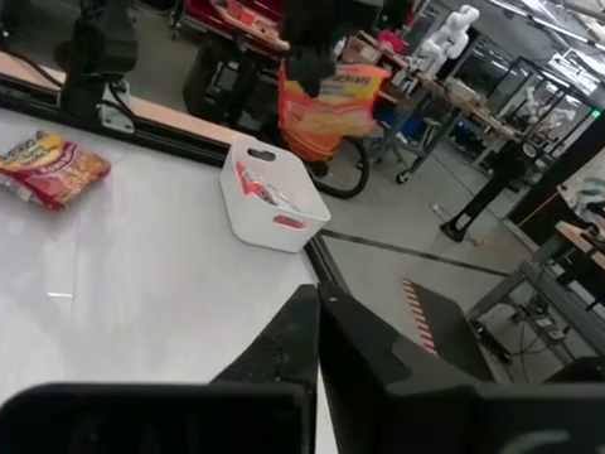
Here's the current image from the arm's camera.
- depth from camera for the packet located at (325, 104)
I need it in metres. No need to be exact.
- 0.5 meters.
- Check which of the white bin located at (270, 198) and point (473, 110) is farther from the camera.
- Point (473, 110).
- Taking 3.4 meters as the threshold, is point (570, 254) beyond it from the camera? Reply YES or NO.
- NO.
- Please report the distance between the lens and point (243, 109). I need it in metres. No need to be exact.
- 3.0 meters.
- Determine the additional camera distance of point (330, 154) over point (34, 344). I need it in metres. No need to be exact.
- 2.9 meters.
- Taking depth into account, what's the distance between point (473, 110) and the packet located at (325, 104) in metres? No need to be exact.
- 3.6 meters.
